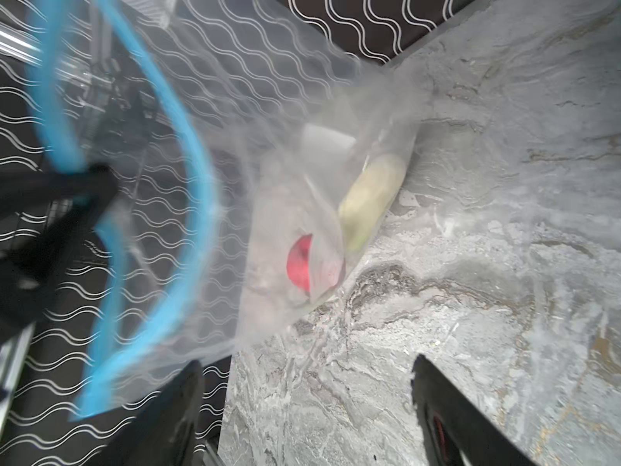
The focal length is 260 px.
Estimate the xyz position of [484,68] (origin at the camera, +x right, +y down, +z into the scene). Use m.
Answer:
(0.207, -0.182, 0.304)

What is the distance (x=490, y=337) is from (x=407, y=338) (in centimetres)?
8.7

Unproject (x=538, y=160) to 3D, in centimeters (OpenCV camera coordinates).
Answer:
(21.8, -6.5, 24.9)

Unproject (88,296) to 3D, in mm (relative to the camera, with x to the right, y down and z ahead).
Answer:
(-454, 121, 530)

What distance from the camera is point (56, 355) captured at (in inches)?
19.45

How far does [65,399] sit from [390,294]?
2.068ft

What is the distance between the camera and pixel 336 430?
1.200ft

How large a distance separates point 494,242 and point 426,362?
0.228 meters

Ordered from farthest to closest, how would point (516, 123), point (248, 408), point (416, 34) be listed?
point (248, 408) > point (416, 34) > point (516, 123)

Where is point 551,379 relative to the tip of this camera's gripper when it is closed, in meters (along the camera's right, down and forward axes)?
(0.198, 0.063, 0.120)

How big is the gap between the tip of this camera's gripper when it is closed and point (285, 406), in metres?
0.430

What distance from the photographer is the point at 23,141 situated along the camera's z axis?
0.489m

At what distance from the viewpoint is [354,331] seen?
376 millimetres

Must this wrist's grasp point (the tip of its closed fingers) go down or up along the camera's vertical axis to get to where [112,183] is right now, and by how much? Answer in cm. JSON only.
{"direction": "up", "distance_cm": 7.6}

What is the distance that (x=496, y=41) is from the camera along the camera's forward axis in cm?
29.9

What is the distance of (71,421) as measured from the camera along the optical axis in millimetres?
501

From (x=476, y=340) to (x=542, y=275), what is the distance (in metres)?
0.081

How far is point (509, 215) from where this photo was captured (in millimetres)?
258

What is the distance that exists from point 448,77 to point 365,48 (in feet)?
0.577

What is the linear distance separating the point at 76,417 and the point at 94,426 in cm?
3.8

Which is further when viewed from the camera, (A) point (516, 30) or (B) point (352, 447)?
(B) point (352, 447)

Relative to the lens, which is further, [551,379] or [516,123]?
[516,123]

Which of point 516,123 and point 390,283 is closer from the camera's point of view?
point 516,123

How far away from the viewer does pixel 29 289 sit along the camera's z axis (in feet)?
0.424

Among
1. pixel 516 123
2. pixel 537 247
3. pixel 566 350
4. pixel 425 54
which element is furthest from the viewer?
pixel 425 54

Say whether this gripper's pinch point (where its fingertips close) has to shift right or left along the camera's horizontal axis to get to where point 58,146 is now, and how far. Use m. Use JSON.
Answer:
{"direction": "left", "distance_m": 0.126}

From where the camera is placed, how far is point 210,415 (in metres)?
0.656
